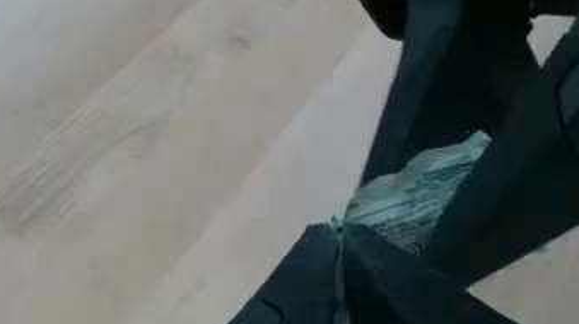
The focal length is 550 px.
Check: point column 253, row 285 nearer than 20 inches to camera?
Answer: yes
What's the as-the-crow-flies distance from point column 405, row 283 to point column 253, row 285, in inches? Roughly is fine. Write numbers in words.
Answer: six inches
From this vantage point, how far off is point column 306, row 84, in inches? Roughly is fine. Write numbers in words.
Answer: eleven inches
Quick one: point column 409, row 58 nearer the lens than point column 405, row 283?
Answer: no
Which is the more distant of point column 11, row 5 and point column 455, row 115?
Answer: point column 11, row 5
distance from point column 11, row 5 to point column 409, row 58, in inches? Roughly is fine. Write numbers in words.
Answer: eleven inches
